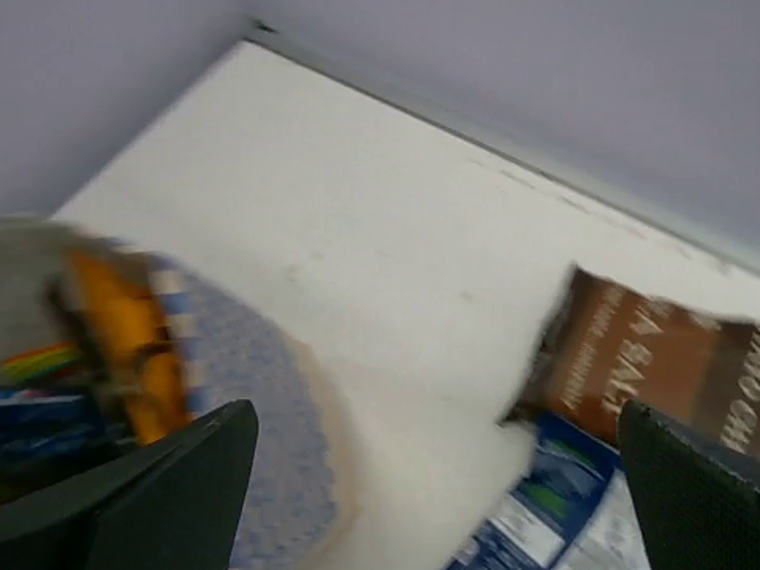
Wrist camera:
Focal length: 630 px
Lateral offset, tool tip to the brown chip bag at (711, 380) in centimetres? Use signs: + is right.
19.9
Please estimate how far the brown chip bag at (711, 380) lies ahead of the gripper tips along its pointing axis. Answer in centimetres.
17.5
